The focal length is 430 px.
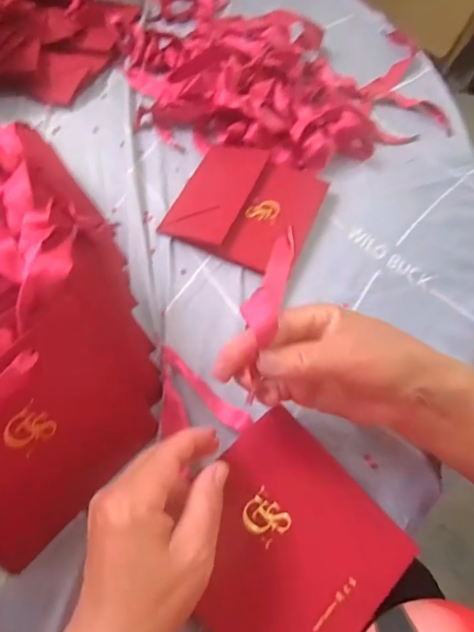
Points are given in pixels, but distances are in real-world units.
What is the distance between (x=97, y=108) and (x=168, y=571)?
525mm

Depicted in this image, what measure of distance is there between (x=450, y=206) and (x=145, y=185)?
0.340 metres

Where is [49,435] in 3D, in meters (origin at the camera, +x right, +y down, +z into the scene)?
(-0.118, 0.075, 0.252)

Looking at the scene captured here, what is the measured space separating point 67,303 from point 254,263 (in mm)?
213

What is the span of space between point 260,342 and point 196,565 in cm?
12.2

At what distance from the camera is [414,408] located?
27.1 centimetres

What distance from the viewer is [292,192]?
1.546 ft

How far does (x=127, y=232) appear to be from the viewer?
424mm

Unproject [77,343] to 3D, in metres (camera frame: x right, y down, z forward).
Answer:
(-0.100, 0.018, 0.255)

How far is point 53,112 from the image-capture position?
0.513 m

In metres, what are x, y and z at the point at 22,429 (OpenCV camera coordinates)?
(-0.127, 0.067, 0.236)

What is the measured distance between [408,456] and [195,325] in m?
0.201

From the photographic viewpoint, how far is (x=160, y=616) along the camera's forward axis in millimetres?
194

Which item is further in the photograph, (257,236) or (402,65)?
(402,65)

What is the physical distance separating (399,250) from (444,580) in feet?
3.537

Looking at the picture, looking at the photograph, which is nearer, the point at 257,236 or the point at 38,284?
the point at 38,284

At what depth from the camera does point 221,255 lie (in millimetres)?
425

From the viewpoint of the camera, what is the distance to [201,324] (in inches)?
15.05

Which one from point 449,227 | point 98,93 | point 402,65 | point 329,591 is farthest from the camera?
point 402,65

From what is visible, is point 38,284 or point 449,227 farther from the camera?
point 449,227

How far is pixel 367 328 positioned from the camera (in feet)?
0.881

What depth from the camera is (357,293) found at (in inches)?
16.83

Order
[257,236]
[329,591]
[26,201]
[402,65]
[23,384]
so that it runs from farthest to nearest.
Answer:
1. [402,65]
2. [257,236]
3. [26,201]
4. [329,591]
5. [23,384]
